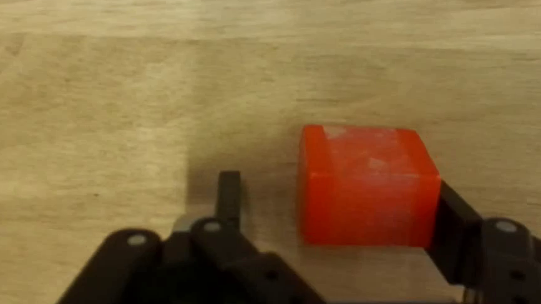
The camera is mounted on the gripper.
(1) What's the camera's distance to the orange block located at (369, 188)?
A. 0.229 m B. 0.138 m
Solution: B. 0.138 m
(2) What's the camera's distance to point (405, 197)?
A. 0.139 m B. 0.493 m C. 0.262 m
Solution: A. 0.139 m
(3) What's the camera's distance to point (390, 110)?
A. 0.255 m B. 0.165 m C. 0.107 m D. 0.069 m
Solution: B. 0.165 m
